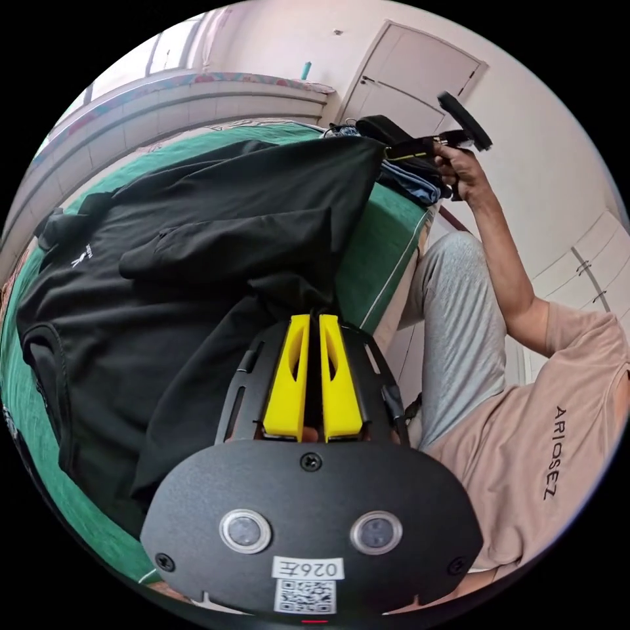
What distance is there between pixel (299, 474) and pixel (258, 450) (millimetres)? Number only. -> 15
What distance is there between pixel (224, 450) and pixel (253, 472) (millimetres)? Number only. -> 12
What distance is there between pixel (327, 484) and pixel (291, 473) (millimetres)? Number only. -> 11
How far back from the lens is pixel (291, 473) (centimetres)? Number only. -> 4.3
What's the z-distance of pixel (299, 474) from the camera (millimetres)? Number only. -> 43
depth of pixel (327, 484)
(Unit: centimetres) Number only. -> 4.1
